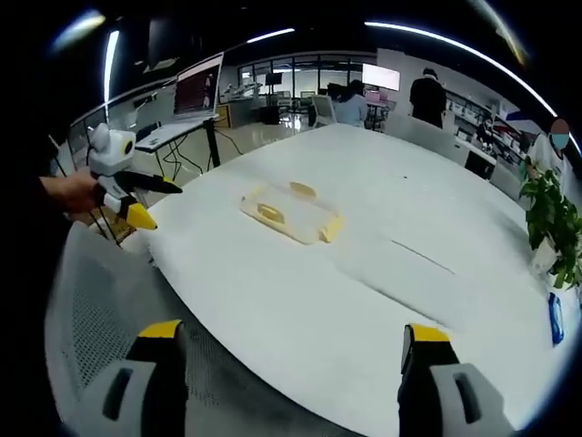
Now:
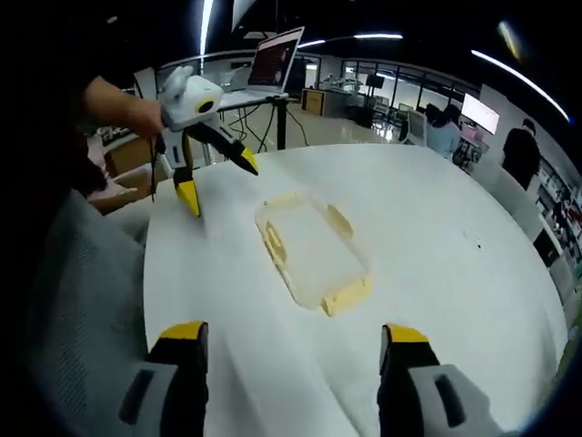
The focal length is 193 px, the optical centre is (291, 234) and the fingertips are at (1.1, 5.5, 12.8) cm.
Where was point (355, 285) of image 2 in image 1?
[333, 220]
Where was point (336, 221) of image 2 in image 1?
[299, 192]
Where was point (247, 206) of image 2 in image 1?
[229, 205]
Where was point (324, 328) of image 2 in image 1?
[329, 250]
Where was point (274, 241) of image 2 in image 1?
[270, 213]
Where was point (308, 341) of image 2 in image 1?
[326, 261]
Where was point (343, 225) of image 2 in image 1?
[306, 192]
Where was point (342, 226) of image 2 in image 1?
[305, 193]
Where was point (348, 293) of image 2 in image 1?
[332, 225]
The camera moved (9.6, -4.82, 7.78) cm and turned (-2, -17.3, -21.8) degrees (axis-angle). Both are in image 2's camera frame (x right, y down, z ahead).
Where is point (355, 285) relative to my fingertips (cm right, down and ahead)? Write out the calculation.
Match in image 1: (333, 220)
Lens distortion: small
With the camera's turn undone = (333, 220) rotated by (2, 17.3, 21.8) degrees = (403, 242)
Disparity in x = 403 - 355 = 48 px
Pixels from centre = 403 - 291 = 112 px
Depth = (focal length · move right - pixels from centre · move ahead) / disparity = (193 · 9.6 - 112 · 7.78) / 48 = (1852.8 - 871.36) / 48 = 981.44 / 48 = 20.4 cm
Right of the camera ≈ 7.1 cm
Down from the camera ≈ 5.7 cm
From the fingertips = (right, down, depth) - fingertips = (7.1, 5.7, 20.4) - (1.1, 5.5, 12.8) = (6.0, 0.2, 7.6) cm
Between the fingers? no
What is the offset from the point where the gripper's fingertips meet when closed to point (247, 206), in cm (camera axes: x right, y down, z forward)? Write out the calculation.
Match in image 1: (229, 205)
Lens distortion: small
With the camera's turn undone = (229, 205) rotated by (2, 17.3, 21.8) degrees = (303, 190)
Disparity in x = 303 - 247 = 56 px
Pixels from centre = 303 - 291 = 12 px
Depth = (focal length · move right - pixels from centre · move ahead) / disparity = (193 · 9.6 - 12 · 7.78) / 56 = (1852.8 - 93.36) / 56 = 1759.44 / 56 = 31.4 cm
Right of the camera ≈ -7.4 cm
Down from the camera ≈ -4.8 cm
From the fingertips = (right, down, depth) - fingertips = (-7.4, -4.8, 31.4) - (1.1, 5.5, 12.8) = (-8.5, -10.3, 18.6) cm
Between the fingers? no
